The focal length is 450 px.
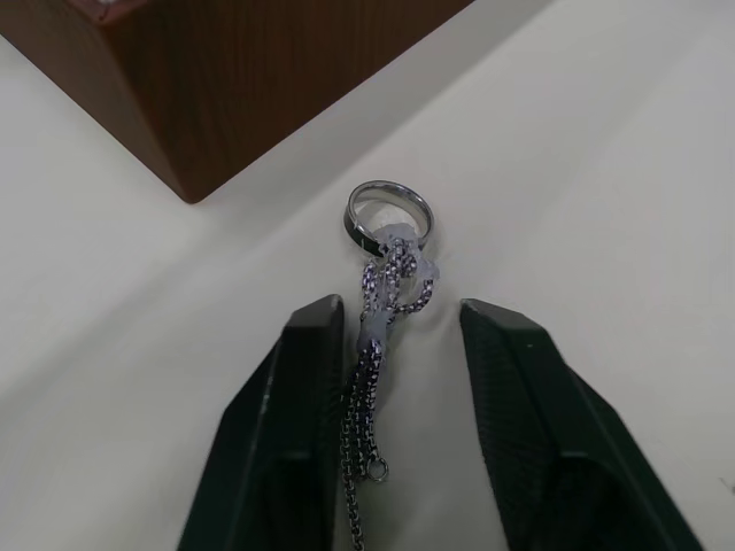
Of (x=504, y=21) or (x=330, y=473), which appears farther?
(x=504, y=21)

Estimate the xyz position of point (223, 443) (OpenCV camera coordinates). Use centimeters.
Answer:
(-2.0, 2.4, 6.3)

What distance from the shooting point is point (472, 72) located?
151mm

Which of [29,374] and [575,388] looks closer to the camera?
[575,388]

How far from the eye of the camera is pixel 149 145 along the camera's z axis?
0.101 meters

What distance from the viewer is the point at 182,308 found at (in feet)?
0.337

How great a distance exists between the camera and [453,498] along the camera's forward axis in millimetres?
85

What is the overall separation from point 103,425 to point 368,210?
76 millimetres

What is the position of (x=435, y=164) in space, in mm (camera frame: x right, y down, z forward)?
(20, -31, 129)

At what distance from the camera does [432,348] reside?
101mm

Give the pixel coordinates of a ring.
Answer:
[391, 217]

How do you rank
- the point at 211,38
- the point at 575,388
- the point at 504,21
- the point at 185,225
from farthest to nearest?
the point at 504,21 > the point at 185,225 > the point at 211,38 > the point at 575,388

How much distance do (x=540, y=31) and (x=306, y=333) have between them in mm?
154

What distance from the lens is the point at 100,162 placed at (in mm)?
121

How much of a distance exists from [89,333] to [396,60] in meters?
0.123

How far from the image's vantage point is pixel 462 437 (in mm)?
91

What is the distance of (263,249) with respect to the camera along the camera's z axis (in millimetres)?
112

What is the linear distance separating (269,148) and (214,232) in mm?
30
